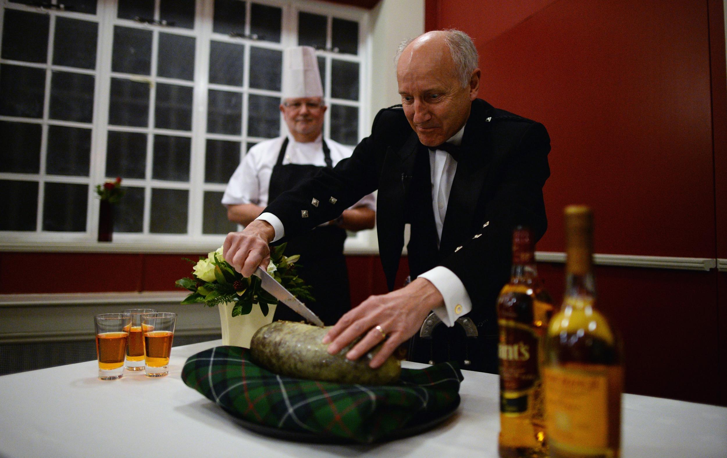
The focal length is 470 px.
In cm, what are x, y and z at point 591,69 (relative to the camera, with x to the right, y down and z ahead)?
(101, -71, 207)

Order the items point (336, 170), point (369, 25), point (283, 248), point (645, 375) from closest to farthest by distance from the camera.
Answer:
1. point (283, 248)
2. point (336, 170)
3. point (645, 375)
4. point (369, 25)

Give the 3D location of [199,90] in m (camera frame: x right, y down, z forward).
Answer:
(-1.15, -0.97, 3.28)

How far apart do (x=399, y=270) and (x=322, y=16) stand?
2056 millimetres

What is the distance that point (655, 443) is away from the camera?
2.11 feet

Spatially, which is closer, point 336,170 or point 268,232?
point 268,232

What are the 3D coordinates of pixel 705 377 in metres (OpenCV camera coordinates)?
(1.21, 0.52, 1.66)

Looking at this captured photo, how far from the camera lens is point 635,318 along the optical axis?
1.87 m

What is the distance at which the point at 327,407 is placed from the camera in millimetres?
584

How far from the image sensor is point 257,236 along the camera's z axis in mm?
1119

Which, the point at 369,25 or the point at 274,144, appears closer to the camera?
the point at 274,144

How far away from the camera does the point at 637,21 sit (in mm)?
1880

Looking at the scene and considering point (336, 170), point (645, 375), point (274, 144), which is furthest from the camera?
point (274, 144)

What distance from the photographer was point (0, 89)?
2.89m

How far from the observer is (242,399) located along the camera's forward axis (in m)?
0.65

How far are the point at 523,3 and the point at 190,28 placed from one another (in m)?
2.22

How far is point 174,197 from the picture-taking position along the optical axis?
3.22 m

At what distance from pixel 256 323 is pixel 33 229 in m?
2.57

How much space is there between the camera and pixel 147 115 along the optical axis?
318 centimetres

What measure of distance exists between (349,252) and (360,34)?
175cm

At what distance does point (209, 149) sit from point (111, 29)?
97cm

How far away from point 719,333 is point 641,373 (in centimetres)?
33

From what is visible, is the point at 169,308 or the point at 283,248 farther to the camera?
the point at 169,308
